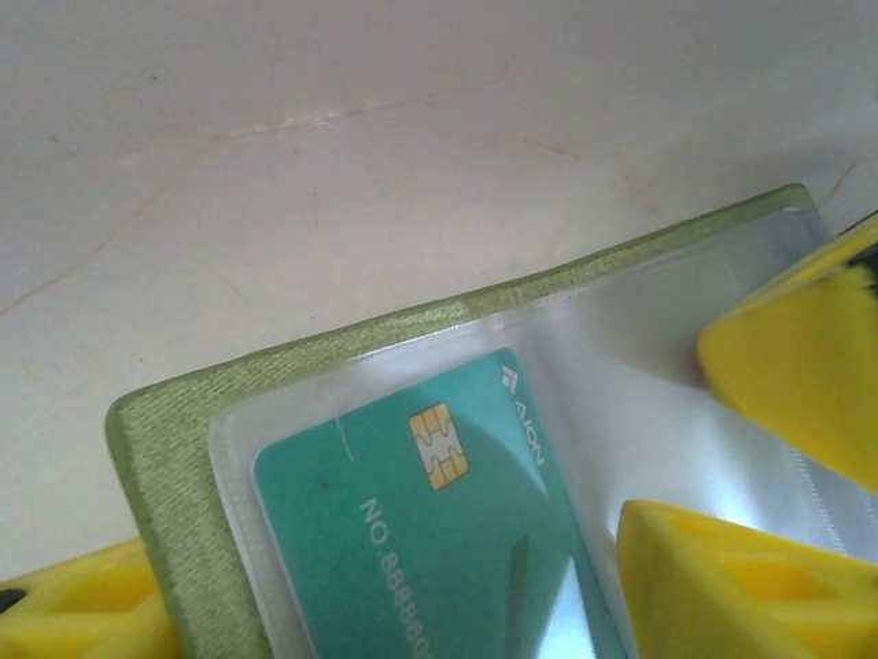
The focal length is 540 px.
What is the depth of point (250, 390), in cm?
8.6
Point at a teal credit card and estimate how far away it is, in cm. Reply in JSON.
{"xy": [419, 514], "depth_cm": 8.5}
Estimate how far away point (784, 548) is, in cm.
7.1
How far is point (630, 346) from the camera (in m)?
0.116
